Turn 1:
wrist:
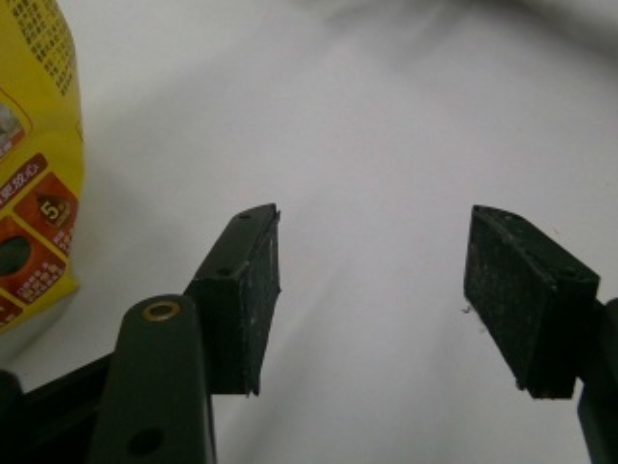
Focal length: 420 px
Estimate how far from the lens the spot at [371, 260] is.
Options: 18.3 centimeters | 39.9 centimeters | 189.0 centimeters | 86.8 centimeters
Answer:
18.3 centimeters
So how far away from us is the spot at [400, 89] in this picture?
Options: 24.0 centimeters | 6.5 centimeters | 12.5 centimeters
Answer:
24.0 centimeters
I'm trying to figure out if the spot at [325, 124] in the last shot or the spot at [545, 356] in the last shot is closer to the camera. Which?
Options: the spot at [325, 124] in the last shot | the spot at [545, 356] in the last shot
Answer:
the spot at [545, 356] in the last shot
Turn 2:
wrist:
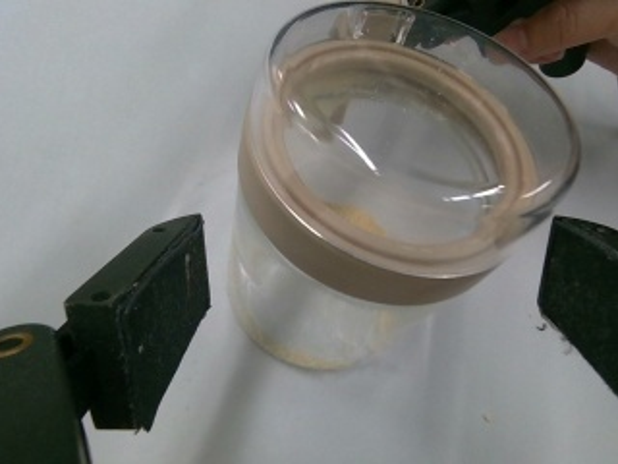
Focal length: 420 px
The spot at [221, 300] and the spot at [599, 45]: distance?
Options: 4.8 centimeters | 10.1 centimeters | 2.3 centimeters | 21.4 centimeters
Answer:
21.4 centimeters
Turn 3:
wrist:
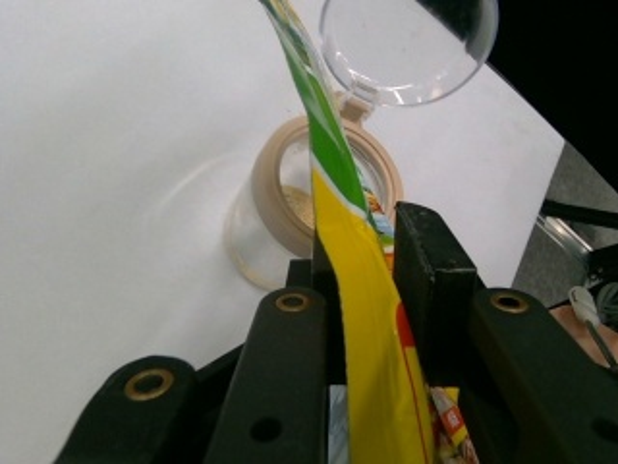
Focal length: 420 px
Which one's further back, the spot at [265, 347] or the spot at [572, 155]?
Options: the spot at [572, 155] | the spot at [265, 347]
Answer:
the spot at [572, 155]
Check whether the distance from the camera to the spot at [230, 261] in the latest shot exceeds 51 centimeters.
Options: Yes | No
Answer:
No
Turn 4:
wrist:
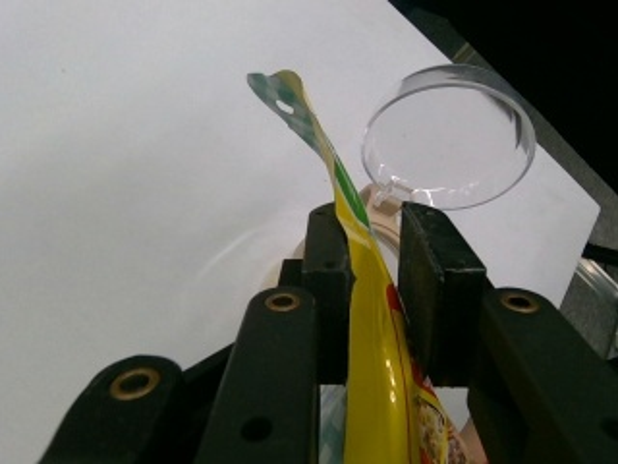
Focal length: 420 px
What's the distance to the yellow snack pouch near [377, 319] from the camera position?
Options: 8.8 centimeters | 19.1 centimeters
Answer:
8.8 centimeters
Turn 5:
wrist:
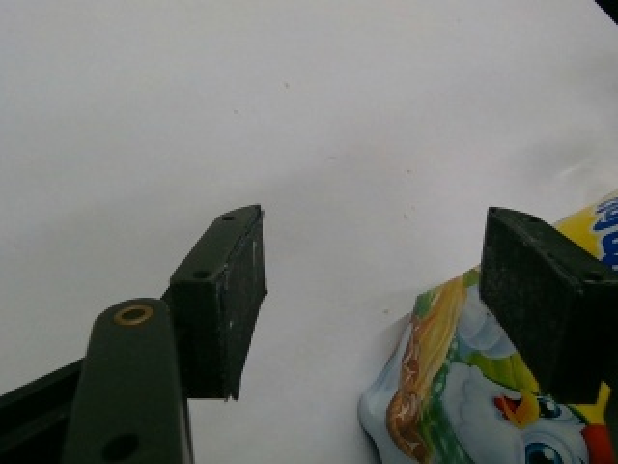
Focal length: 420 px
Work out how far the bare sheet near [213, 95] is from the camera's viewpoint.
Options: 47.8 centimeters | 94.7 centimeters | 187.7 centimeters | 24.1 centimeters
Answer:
24.1 centimeters
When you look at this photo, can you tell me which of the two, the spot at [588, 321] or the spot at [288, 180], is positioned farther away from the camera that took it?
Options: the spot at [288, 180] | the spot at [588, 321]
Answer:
the spot at [288, 180]
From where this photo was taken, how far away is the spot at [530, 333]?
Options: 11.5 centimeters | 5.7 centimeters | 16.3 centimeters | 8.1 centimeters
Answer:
8.1 centimeters
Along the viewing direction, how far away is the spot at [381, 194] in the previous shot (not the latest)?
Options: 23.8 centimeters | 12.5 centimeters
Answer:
23.8 centimeters
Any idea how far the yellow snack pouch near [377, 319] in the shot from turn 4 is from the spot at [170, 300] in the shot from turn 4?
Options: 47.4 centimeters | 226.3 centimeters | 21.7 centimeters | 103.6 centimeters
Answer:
21.7 centimeters
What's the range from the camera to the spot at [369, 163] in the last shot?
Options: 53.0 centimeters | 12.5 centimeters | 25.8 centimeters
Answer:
25.8 centimeters
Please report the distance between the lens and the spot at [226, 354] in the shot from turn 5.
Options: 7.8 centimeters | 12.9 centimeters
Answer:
7.8 centimeters
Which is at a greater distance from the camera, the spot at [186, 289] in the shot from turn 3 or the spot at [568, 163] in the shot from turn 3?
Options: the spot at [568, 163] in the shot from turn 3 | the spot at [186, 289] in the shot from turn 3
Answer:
the spot at [568, 163] in the shot from turn 3
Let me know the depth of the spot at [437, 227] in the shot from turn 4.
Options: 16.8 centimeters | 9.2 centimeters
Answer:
9.2 centimeters
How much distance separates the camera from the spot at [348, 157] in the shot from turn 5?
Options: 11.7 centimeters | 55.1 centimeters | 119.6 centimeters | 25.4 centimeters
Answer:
25.4 centimeters
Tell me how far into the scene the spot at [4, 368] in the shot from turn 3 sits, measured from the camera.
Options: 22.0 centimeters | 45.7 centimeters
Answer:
22.0 centimeters
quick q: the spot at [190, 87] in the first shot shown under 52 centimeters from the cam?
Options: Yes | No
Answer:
Yes
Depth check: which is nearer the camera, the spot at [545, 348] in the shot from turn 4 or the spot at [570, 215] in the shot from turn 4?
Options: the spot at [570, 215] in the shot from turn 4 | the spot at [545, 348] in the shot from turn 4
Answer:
the spot at [545, 348] in the shot from turn 4
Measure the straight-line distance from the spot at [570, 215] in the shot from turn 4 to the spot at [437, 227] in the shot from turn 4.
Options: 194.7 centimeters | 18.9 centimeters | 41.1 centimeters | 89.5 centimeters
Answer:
41.1 centimeters
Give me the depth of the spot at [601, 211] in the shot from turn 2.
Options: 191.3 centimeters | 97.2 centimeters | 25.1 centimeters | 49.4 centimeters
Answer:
25.1 centimeters
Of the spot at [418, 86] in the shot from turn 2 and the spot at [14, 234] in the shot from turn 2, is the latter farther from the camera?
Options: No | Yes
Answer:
Yes
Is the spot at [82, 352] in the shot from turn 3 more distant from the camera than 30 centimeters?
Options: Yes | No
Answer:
No
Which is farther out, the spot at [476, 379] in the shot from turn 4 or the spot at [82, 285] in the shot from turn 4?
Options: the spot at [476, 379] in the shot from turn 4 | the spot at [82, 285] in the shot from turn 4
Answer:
the spot at [82, 285] in the shot from turn 4
